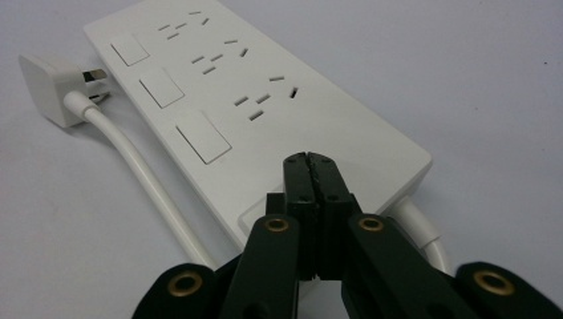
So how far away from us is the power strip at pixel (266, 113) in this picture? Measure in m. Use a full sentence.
The camera sees the power strip at pixel (266, 113) at a depth of 0.139 m.
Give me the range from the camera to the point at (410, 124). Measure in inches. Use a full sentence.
The camera sees the point at (410, 124) at a depth of 6.4 in.
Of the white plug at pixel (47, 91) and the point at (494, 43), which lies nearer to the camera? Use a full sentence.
Checking the white plug at pixel (47, 91) against the point at (494, 43), the one with less depth is the white plug at pixel (47, 91).
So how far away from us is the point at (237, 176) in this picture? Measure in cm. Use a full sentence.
The estimated depth of the point at (237, 176) from the camera is 12.1 cm.
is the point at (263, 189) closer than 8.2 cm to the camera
No
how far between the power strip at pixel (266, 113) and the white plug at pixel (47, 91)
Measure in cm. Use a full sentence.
As the crow flies, the power strip at pixel (266, 113) to the white plug at pixel (47, 91) is 12.3 cm.
